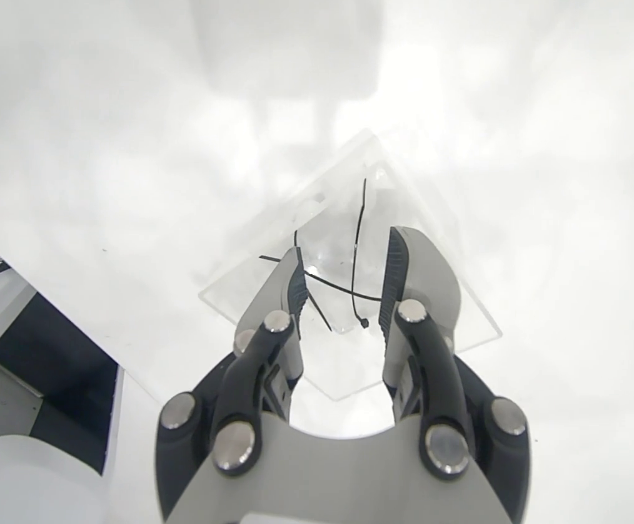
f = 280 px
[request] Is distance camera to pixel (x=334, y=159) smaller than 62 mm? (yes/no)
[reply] No.
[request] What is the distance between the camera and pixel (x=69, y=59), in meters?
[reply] Approximately 0.118 m.
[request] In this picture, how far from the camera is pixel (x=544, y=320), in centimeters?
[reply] The depth is 15.9 cm.
